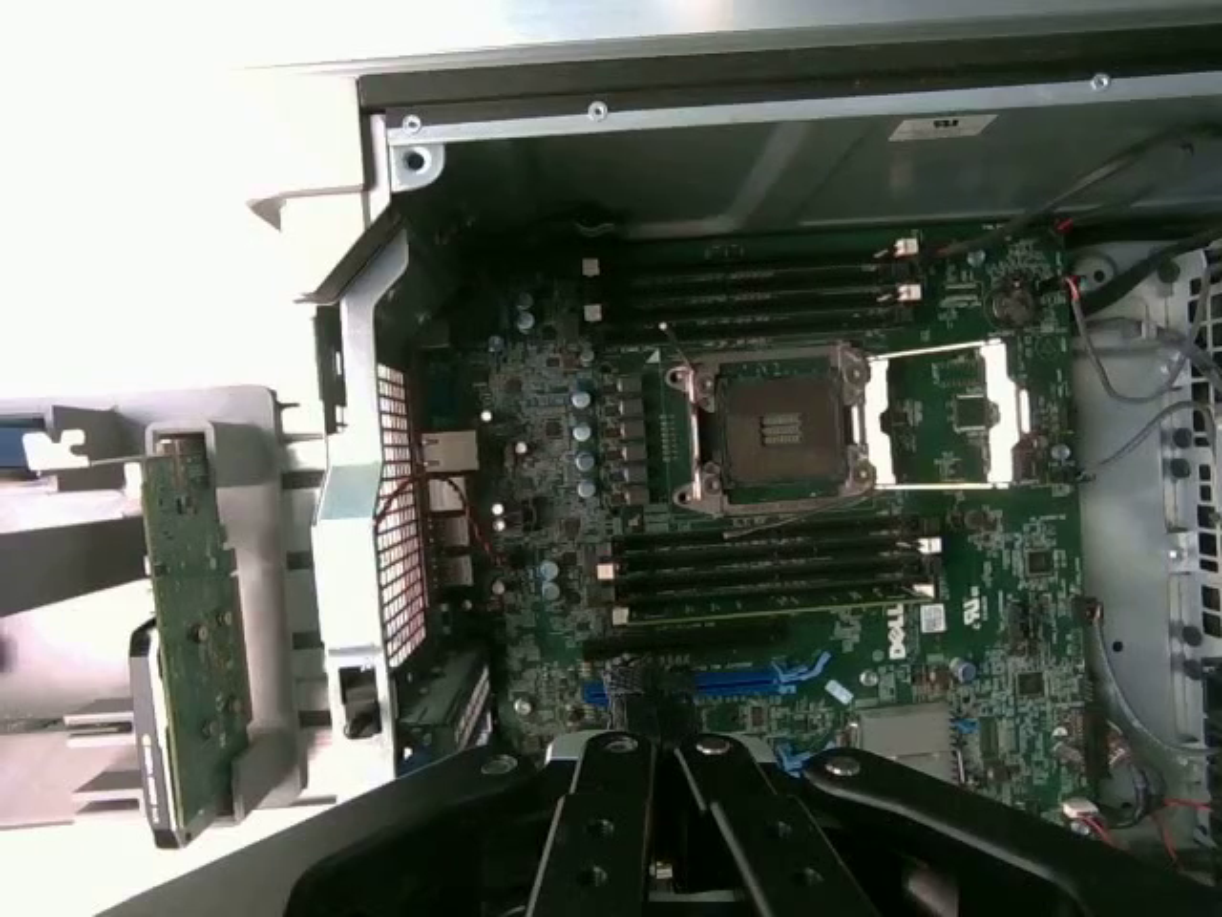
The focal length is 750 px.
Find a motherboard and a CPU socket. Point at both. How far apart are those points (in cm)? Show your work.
Motherboard: at (753, 488), depth ≈ 35.3 cm
CPU socket: at (774, 415), depth ≈ 35.1 cm
Difference across the image ≈ 3.5 cm
Depth difference = 35.3 - 35.1 = 0.2 cm
Distance = sqrt(difference across the image^2 + depth difference^2) = sqrt(3.5^2 + 0.2^2) = 3.5 cm
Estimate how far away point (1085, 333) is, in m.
0.338
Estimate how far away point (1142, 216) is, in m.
0.359
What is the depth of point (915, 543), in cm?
34.3
